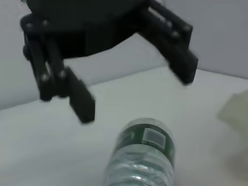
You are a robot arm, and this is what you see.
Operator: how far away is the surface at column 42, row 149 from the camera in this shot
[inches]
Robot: The z-distance from the camera to the surface at column 42, row 149 is 26.0 inches.
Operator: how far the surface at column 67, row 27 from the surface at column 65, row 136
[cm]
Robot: The distance from the surface at column 67, row 27 to the surface at column 65, row 136 is 38.2 centimeters.
